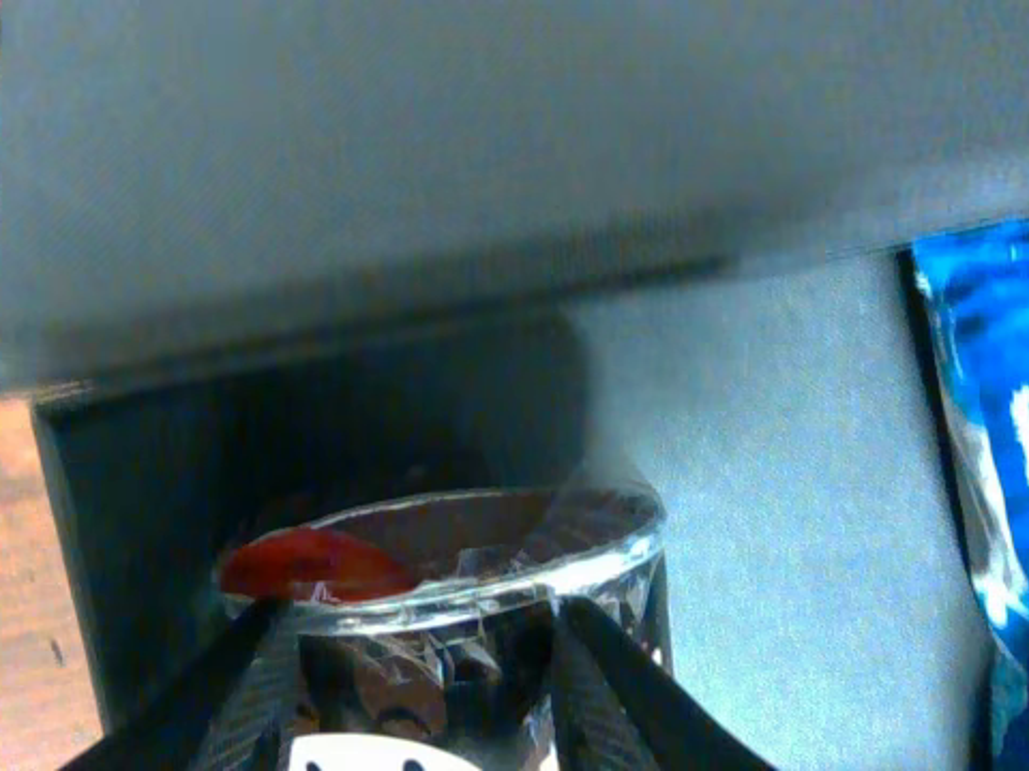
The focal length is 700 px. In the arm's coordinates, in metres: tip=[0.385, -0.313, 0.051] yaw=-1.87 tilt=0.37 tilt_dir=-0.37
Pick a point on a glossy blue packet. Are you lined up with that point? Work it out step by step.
Glossy blue packet: at (1006, 275)
Spot straight below the gripper: (412, 633)
Offset right in the image ≈ 0.105 m
Offset up in the image ≈ 0.052 m
Image right, in the arm's axes = (cos(yaw), sin(yaw)) = (cos(-1.87), sin(-1.87)) = (-0.295, -0.956)
Image up, in the arm's axes = (-sin(yaw), cos(yaw)) = (0.956, -0.295)
Move = offset right × image right + offset up × image up = 0.105 × (-0.295, -0.956) + 0.052 × (0.956, -0.295) = (0.019, -0.116) m
New position = tip + move = (0.385, -0.313) + (0.019, -0.116) = (0.404, -0.429) m
Distance to move = √(0.019² + (-0.116)²) = 0.118 m
Lined up (within 0.02 m)? 0.118 ≥ 0.02, so no
